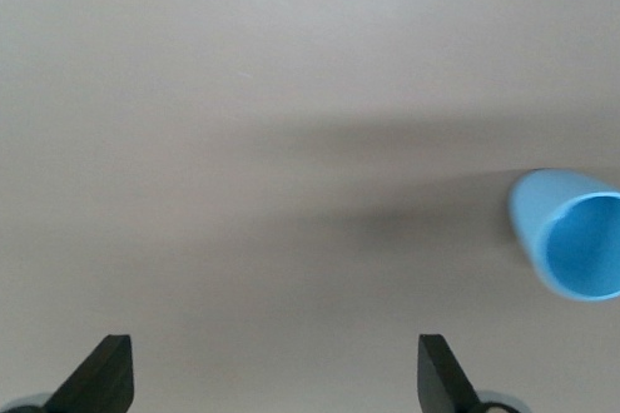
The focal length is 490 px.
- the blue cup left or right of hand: right
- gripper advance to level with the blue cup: 22.5 cm
